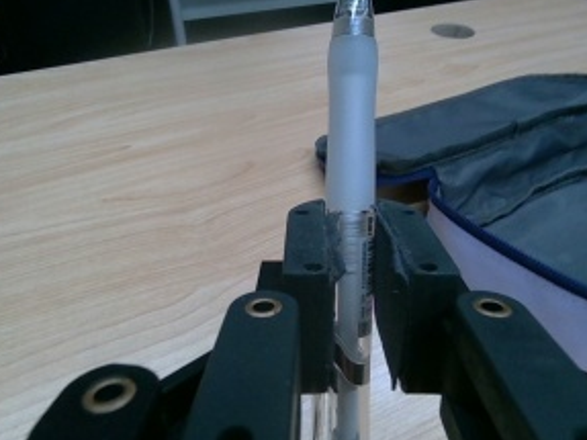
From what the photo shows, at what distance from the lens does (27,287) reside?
22.9 cm

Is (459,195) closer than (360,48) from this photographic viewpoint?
No

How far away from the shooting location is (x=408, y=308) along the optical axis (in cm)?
7.6

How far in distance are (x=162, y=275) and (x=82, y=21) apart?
1472 mm

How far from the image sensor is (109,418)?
5.4cm

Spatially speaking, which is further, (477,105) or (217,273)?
(477,105)

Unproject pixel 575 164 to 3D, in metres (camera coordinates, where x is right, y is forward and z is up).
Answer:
(0.184, 0.282, 0.036)

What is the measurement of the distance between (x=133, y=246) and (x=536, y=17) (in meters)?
0.547

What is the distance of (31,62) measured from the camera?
4.815 ft

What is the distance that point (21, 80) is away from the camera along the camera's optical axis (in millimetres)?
411

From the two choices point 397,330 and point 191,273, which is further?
point 191,273

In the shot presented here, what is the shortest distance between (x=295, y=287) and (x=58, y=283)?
7.65 inches

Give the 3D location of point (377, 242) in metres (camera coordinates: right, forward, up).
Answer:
(0.019, 0.098, -0.005)

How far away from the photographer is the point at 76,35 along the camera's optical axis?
1.432 metres

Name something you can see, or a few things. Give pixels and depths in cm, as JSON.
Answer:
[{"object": "frosted pen", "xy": [350, 129], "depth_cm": 10.6}]

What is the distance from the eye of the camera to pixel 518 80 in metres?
0.348

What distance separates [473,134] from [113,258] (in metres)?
0.220

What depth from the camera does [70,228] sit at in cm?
26.1
